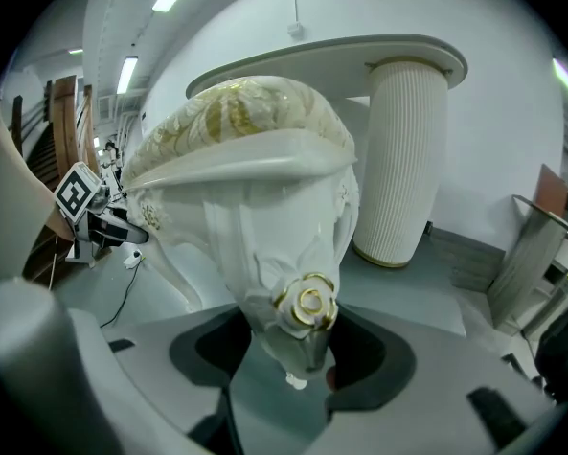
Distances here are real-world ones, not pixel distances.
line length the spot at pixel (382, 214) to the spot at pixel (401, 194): 9.4 centimetres
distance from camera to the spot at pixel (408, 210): 39.1 centimetres
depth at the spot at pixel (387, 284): 43.3 centimetres
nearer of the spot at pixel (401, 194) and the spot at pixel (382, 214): The spot at pixel (401, 194)
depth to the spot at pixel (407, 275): 45.2 centimetres
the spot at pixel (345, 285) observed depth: 45.1 centimetres
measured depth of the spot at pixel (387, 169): 39.1 centimetres
